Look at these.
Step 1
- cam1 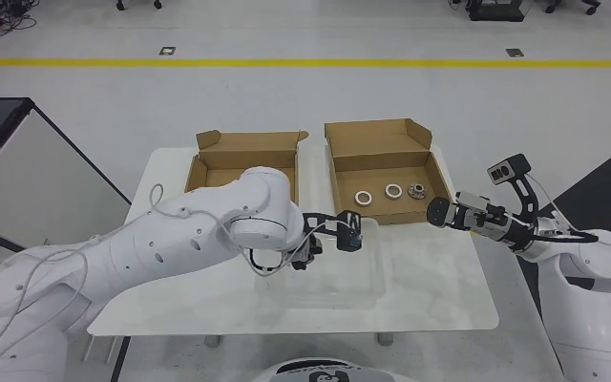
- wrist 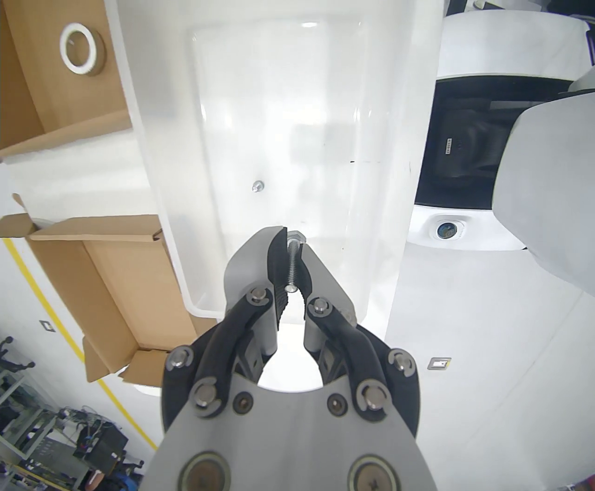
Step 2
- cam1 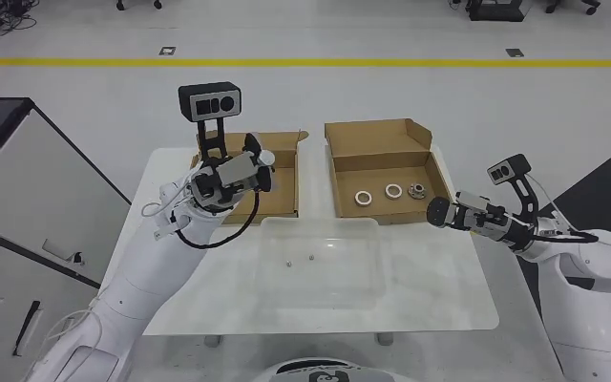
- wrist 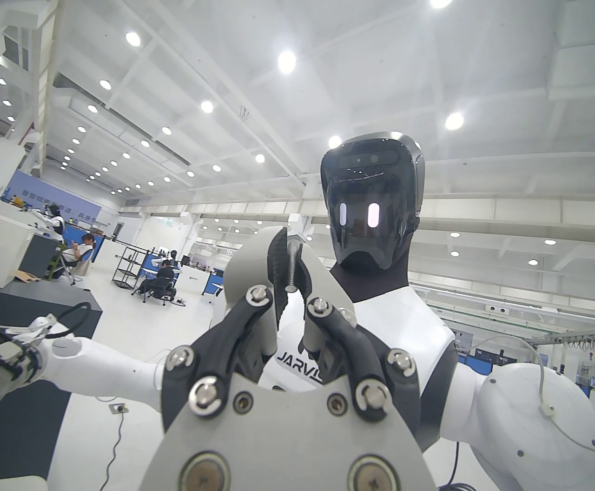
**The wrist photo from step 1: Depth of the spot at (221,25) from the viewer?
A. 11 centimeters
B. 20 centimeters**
B. 20 centimeters

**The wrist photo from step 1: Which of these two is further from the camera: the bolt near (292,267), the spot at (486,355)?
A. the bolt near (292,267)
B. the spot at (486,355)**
B. the spot at (486,355)

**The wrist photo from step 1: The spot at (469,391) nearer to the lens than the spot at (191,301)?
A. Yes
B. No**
B. No

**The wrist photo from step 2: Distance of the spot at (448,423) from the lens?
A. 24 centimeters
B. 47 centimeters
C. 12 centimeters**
A. 24 centimeters

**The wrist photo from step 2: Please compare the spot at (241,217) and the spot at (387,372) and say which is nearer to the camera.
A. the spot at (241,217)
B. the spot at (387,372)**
B. the spot at (387,372)

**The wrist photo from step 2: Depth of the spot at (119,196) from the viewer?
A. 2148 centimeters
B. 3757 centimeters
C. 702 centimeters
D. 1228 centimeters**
C. 702 centimeters

